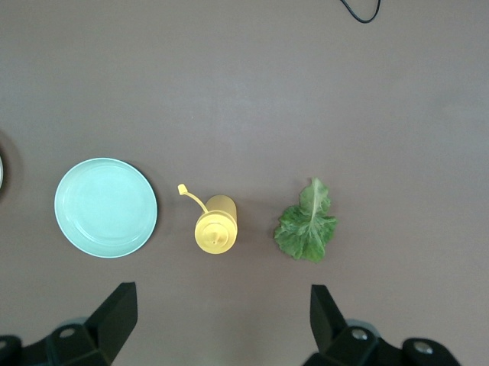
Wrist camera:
Query: Robot, is the yellow squeeze bottle under 14 inches from your finger tips? Write 1 for yes and 0 for no.
Result: 1
Query: Robot, is the leaf at x=302, y=234 under 21 inches from your finger tips? Write 1 for yes and 0 for no.
Result: 1
